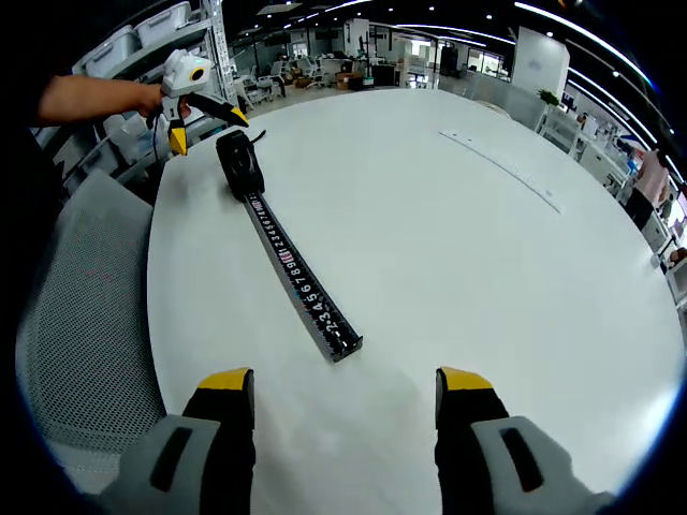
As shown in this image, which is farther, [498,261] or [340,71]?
[340,71]

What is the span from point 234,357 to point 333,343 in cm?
8.6

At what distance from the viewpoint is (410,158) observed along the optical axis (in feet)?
1.07

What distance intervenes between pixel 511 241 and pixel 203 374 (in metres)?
0.35

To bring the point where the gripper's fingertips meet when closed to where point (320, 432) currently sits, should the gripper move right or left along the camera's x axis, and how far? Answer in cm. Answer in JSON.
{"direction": "left", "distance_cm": 2.3}

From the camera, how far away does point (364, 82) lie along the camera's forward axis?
3514 millimetres

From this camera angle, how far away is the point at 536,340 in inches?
5.93

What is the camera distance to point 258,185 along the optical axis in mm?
267

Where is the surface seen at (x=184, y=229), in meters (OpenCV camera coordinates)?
(-0.229, -0.052, 0.257)

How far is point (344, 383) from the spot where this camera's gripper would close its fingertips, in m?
0.03

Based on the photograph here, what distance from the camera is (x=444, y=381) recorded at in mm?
86

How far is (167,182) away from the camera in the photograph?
355 millimetres

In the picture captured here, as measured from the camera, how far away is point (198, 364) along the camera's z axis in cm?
15.4

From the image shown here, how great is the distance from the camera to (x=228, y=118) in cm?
30.2

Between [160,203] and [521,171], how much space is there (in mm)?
704

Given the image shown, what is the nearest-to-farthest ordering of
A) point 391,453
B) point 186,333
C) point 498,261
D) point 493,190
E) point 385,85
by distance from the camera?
point 391,453
point 186,333
point 498,261
point 493,190
point 385,85

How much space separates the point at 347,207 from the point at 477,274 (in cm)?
15.9

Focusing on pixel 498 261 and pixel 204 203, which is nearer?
pixel 498 261

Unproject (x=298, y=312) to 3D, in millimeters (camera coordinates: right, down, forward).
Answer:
(-40, 39, 183)

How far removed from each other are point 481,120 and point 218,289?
78.7 cm

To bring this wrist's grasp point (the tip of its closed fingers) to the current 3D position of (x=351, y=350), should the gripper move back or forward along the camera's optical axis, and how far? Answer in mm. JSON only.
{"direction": "forward", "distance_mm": 31}

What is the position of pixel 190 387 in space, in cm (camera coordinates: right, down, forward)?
(-13.5, 10.6, 14.1)

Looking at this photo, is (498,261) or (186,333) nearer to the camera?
(186,333)

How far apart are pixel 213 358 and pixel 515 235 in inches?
13.90

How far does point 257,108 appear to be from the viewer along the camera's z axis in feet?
10.35

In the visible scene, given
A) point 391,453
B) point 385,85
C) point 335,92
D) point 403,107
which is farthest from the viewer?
point 385,85

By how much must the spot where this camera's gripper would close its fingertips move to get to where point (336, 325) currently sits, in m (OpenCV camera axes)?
(-0.012, -0.018, 0.035)
